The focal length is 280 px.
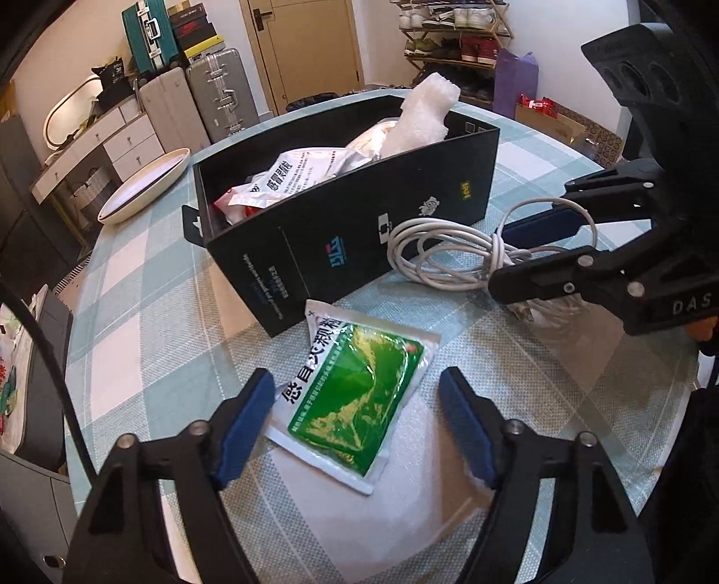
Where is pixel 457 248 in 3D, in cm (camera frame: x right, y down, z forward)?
(5.2, -2.6, 13.5)

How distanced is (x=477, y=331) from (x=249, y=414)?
117 millimetres

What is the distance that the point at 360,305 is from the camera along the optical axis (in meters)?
0.157

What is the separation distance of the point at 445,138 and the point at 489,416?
0.612 feet

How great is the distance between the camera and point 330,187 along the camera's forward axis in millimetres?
107

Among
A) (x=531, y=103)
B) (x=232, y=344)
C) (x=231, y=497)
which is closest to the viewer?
(x=231, y=497)

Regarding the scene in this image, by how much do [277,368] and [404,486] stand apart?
87mm

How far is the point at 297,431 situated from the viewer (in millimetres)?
110

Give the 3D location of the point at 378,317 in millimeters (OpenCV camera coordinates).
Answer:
(11, 10, 151)

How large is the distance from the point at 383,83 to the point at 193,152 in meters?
1.686

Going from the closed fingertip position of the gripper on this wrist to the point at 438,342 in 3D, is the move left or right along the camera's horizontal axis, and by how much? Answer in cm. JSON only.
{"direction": "right", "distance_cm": 4.1}

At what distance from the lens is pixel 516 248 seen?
0.457ft

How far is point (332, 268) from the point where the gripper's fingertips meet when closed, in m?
0.053

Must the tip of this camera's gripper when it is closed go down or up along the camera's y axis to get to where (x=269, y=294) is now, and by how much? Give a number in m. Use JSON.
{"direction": "up", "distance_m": 0.037}

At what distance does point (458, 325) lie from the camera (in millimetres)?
141

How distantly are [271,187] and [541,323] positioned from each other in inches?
6.69

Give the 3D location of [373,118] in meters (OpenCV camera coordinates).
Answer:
(0.013, -0.157, 0.204)

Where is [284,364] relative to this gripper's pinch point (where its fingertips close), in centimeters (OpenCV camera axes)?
(-3.9, 0.0, 1.0)

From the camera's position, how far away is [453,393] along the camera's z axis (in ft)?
0.328

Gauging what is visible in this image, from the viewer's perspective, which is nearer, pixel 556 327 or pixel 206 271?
pixel 556 327

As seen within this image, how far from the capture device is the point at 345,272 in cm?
14.7

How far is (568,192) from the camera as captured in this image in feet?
0.424

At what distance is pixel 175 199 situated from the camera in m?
0.294

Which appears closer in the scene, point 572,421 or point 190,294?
point 572,421

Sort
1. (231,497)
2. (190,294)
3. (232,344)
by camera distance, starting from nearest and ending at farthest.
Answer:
1. (231,497)
2. (232,344)
3. (190,294)

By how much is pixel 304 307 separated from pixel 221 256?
0.058 metres
